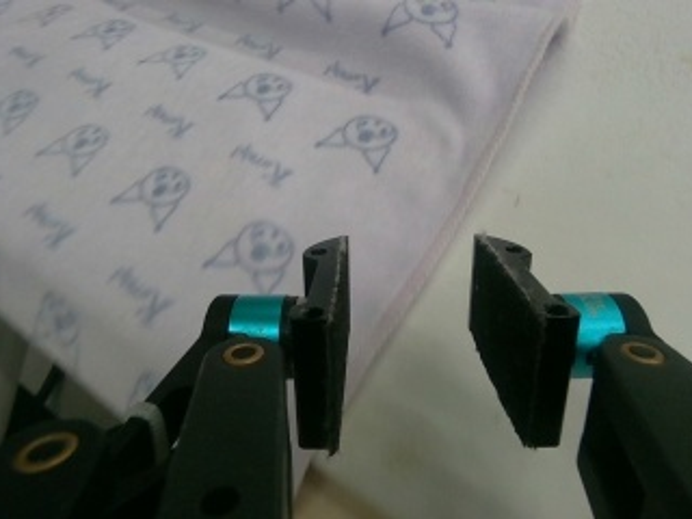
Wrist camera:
The estimated depth of the point at (295, 230) from the camera is 15.3 cm.
As the crow flies, the point at (472, 29) to the point at (117, 184) is 14.6 cm.
The z-distance from the camera to the point at (81, 351) is 13.7 cm.
The distance from the camera to the point at (396, 284) is 14.2 cm.
The depth of the point at (241, 76) is 20.3 cm.
